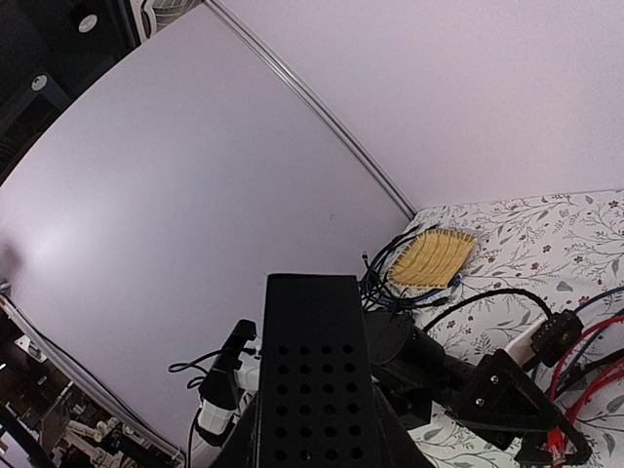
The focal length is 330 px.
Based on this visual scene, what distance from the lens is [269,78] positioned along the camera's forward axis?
0.891 meters

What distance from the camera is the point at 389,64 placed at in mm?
622

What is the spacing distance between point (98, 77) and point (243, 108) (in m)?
2.922

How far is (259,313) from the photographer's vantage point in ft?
2.882

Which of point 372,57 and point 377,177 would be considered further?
point 377,177

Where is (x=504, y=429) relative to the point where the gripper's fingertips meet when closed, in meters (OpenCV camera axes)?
(0.138, 0.091, 0.093)

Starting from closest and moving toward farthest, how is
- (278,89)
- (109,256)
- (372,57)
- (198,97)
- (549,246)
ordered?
(549,246) < (372,57) < (109,256) < (198,97) < (278,89)

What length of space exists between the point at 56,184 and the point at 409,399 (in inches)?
36.77

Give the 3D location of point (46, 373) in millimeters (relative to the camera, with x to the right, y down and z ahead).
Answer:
(-774, 408, 684)

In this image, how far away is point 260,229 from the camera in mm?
883

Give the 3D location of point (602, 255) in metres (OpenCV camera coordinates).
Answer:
(0.422, 0.034, 0.359)

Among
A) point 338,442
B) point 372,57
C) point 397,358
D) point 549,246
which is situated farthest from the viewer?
point 372,57

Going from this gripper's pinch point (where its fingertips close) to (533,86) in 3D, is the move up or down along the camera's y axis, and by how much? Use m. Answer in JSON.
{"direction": "up", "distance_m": 0.287}

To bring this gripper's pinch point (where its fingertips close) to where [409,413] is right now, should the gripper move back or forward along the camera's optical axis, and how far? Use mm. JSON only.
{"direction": "forward", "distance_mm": 232}

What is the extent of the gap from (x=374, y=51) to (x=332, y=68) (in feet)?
0.545

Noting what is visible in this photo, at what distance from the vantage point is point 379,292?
0.756m

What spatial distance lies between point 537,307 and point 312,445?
47.8cm

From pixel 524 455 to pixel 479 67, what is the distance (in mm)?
559

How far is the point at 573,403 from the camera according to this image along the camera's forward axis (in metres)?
0.260

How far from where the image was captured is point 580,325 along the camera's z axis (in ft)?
0.775

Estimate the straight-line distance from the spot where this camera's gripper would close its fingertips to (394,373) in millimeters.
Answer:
248

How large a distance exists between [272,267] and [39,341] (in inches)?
28.07

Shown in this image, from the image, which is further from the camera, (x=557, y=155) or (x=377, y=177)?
(x=377, y=177)

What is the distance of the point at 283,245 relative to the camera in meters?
0.902

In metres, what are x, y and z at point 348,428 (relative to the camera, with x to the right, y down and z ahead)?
(0.008, 0.047, 0.070)

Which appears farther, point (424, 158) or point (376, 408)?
point (424, 158)

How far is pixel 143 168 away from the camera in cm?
78.3
